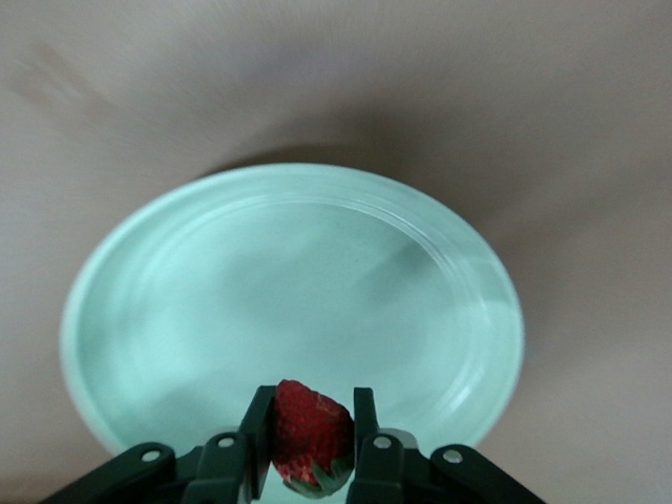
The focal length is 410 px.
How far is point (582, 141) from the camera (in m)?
0.17
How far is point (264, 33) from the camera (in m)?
0.14
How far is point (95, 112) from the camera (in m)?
0.15
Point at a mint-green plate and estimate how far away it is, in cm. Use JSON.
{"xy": [328, 277], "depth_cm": 18.4}
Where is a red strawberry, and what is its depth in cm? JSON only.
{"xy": [313, 433], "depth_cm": 13.7}
